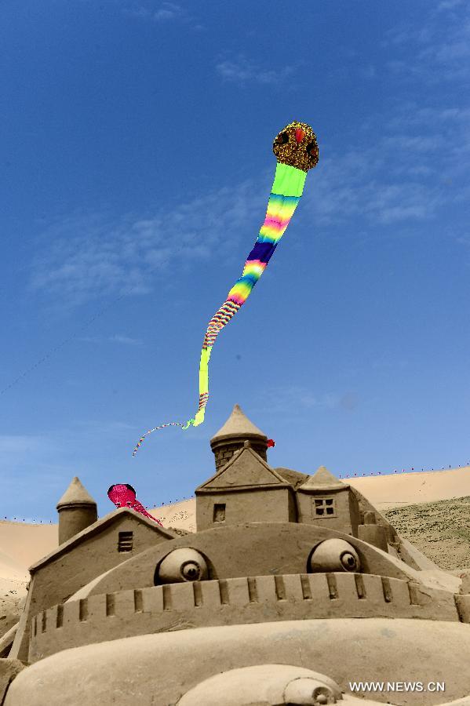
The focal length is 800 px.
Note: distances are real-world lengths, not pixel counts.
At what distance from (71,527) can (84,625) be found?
993 cm

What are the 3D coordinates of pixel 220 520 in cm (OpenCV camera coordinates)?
(-48, 540, 2594)

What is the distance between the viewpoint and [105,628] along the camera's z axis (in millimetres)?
19672

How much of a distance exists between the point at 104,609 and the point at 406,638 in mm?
7291

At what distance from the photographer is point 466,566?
4272cm

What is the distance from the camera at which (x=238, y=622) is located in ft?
62.5

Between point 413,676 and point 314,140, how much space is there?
23.4 meters

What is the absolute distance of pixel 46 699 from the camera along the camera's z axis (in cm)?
1847

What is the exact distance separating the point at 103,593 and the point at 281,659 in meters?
5.51

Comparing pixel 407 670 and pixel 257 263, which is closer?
pixel 407 670

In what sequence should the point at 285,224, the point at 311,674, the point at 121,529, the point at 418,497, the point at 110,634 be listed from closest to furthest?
the point at 311,674
the point at 110,634
the point at 121,529
the point at 285,224
the point at 418,497

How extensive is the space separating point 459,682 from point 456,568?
85.5 feet

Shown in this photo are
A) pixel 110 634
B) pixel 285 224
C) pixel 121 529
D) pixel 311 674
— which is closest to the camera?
pixel 311 674

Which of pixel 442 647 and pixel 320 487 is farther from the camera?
pixel 320 487

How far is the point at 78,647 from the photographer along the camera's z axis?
64.9 feet

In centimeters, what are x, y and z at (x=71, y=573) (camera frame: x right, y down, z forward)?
(-502, 679, 2475)

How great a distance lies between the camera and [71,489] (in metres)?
30.6

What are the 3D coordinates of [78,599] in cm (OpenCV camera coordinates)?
(-402, 632, 2061)

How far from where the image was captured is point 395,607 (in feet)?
64.1

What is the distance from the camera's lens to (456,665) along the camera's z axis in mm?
17906

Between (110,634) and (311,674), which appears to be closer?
(311,674)

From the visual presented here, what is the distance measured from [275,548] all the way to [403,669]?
198 inches

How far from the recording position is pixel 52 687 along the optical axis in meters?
18.6
